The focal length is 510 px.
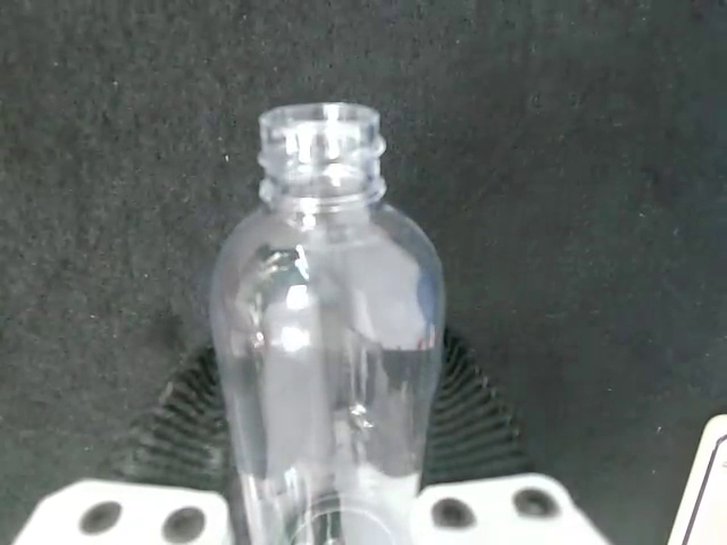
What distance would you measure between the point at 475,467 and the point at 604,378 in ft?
0.452

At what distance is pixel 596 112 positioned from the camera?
0.175 metres

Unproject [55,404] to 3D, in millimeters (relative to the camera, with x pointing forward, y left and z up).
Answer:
(188, 110, -50)

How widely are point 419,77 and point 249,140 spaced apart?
0.059 metres

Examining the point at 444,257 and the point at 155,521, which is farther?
the point at 444,257

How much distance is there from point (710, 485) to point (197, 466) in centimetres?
22.3

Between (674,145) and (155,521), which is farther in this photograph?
(674,145)

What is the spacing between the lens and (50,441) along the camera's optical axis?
192 mm

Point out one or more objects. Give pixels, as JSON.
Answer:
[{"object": "clear bottle", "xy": [324, 285]}]

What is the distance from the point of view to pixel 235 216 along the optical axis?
17.5cm

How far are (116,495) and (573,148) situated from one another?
0.546 feet

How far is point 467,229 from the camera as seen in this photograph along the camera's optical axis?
0.182 m

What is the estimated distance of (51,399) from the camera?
7.39 inches

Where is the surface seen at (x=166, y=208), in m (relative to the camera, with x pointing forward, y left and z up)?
(0.173, 0.064, 0.020)

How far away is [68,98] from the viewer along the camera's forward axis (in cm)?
16.2

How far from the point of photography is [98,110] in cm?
16.3

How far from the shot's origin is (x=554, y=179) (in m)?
0.180
